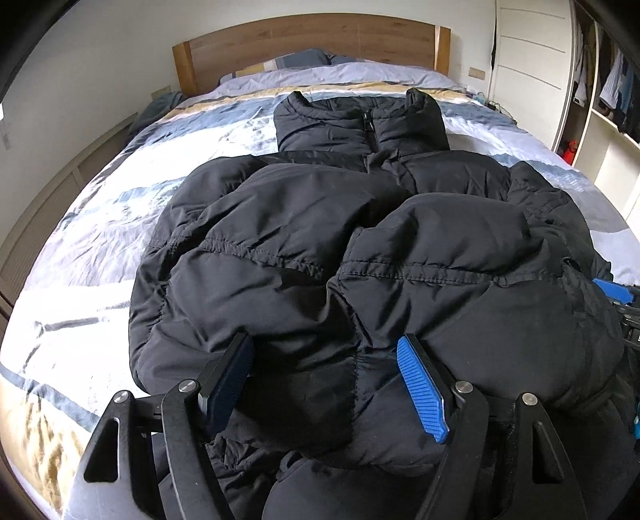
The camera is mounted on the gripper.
### I need to know if the surface at 282,471 is closer than 20cm to the camera. (yes/no)
yes

### How much distance separates the camera from the surface at 209,369, in cm?
8cm

### what depth is the surface at 359,403 at
Report lengths in cm.
10cm

### From the camera's viewpoint, is the surface at 190,94 closer in than the surface at 293,408? (yes/no)
no

### Checking: how far is the surface at 173,271 from the surface at 408,339, in cm?
15cm

